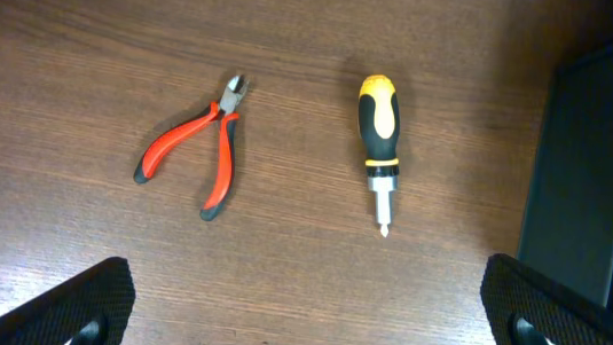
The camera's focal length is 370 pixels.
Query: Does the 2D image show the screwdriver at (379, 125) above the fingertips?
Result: Yes.
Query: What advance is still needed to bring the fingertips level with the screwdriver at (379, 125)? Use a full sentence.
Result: For the fingertips to be even with the screwdriver at (379, 125), the arm must advance 17.4 cm.
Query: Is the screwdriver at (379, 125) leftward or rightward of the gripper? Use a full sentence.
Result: For alignment with the screwdriver at (379, 125), the direction of travel is right.
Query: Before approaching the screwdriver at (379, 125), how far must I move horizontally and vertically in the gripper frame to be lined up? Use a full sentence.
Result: The alignment correction needed for the screwdriver at (379, 125) in the gripper's own frame is 5.0 cm right and 3.3 cm down.
